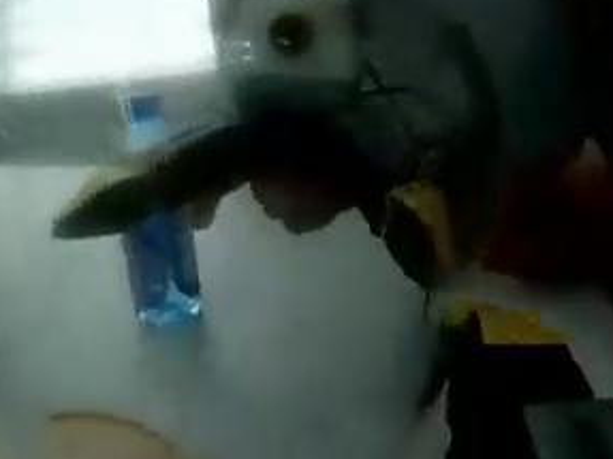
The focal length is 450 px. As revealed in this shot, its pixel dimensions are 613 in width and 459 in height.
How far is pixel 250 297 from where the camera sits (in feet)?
1.585

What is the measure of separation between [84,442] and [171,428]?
0.065 m

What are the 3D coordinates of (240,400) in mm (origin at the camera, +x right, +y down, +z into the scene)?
(-45, 137, 338)

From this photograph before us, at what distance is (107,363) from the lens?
0.372 metres

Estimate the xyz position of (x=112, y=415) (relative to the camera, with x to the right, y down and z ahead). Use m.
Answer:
(-0.138, 0.153, 0.309)

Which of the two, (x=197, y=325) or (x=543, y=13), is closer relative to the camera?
(x=197, y=325)

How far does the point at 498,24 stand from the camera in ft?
3.532

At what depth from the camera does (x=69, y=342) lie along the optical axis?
15.52 inches

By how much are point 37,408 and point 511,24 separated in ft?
4.261

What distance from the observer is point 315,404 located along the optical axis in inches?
13.01

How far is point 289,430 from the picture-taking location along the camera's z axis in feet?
1.006

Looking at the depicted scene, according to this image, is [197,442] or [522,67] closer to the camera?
[197,442]

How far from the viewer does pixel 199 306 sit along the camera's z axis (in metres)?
0.463

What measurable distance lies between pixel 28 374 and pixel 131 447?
0.452 feet

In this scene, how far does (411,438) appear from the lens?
0.943ft

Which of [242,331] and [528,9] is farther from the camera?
[528,9]

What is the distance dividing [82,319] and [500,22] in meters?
1.195

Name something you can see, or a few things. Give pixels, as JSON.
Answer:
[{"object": "Mizone bottle", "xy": [161, 218]}]
